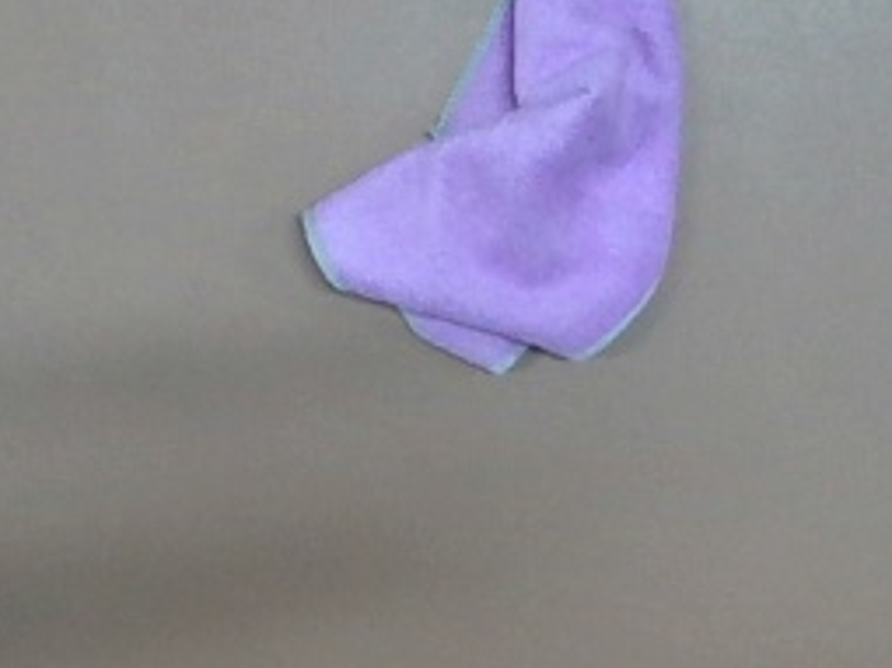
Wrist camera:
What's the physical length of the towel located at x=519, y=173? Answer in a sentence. Judging from the image, the towel located at x=519, y=173 is about 7.2 inches long.
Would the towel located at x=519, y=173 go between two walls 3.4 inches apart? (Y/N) N.
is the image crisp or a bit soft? a bit soft and blurry
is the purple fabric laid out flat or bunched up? It's bunched up, with loose folds.
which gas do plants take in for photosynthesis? carbon dioxide
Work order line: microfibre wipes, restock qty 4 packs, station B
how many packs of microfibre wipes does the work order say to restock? The work order says to restock 4 packs.
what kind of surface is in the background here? It's a plain, grey-brown surface with little visible detail.
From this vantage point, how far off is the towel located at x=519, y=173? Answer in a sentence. The distance from the camera to the towel located at x=519, y=173 is 23.1 inches.
